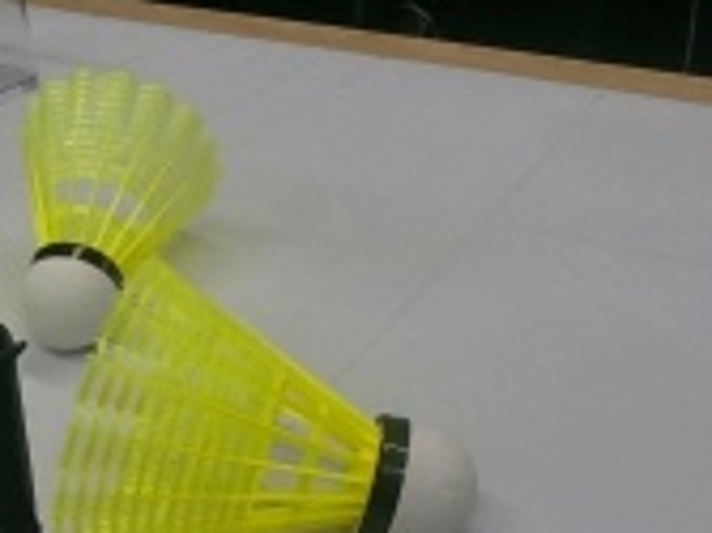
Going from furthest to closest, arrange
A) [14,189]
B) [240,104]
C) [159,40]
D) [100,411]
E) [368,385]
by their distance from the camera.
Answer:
[159,40] → [240,104] → [14,189] → [368,385] → [100,411]

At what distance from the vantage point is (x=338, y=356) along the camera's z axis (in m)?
0.26

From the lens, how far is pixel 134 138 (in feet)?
0.93

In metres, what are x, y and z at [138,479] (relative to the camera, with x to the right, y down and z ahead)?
(-0.042, 0.041, 0.177)

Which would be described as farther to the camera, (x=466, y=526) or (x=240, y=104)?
(x=240, y=104)

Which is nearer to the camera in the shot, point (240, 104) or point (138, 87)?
point (138, 87)

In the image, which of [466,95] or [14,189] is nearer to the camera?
[14,189]

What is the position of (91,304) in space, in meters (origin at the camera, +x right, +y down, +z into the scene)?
(-0.072, 0.011, 0.257)

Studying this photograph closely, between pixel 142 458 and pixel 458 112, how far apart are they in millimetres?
280

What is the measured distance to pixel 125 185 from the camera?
27.8cm

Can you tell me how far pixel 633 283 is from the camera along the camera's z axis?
29.1 centimetres

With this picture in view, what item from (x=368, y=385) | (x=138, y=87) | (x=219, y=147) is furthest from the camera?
(x=219, y=147)

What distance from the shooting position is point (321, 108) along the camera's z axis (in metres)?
0.43

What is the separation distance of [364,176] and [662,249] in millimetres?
117

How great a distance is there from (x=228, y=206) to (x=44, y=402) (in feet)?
0.39

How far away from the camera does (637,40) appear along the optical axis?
5.480ft

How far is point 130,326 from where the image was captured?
0.18 metres

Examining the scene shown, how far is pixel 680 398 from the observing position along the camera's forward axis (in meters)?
0.24

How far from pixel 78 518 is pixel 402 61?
0.36m

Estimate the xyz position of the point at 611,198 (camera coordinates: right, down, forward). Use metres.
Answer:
(0.096, -0.025, 0.345)

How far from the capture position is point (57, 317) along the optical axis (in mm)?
255

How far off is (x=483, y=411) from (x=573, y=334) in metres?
0.05
